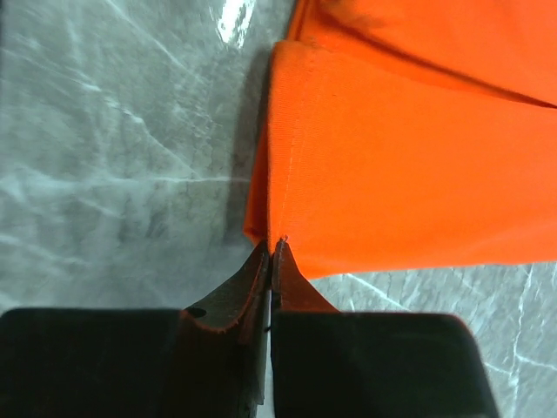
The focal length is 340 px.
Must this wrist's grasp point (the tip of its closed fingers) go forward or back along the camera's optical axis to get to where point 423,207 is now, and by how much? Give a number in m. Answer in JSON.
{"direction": "forward", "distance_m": 0.034}

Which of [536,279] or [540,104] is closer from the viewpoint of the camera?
[540,104]

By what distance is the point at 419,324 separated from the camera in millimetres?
33

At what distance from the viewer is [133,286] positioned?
142 millimetres

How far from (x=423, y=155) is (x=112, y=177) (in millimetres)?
141

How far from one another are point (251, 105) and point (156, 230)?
0.062 m

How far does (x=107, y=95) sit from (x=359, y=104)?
9.8cm

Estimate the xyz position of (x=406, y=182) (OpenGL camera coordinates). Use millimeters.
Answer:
(61, 13, -173)

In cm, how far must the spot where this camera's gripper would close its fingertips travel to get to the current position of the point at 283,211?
1.8

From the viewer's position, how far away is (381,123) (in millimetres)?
155

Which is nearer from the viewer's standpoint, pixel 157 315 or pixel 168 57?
pixel 157 315

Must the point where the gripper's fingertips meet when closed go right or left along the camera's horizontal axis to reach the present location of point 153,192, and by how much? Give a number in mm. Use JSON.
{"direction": "left", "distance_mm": 45}

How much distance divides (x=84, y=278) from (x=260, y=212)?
75 millimetres

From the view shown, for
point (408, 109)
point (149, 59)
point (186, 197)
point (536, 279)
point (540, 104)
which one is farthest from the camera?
point (536, 279)

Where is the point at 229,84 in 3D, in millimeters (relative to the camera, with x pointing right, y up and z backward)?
(-21, 46, -127)

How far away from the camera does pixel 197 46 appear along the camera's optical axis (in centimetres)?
11.8

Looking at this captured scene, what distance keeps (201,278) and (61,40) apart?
102mm

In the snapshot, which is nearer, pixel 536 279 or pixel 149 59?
pixel 149 59

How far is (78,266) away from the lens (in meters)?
0.131

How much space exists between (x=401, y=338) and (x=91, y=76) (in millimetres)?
120

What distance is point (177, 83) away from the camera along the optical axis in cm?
12.0

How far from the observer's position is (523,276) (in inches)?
10.63

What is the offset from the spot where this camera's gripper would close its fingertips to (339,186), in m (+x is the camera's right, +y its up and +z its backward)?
(0.031, 0.028, -0.010)

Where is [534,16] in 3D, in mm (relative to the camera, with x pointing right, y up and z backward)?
(121, 93, -164)

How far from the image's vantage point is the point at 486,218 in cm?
20.5

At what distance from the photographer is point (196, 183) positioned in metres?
0.136

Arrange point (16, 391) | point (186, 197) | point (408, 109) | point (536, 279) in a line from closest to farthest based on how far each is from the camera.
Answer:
point (16, 391), point (186, 197), point (408, 109), point (536, 279)
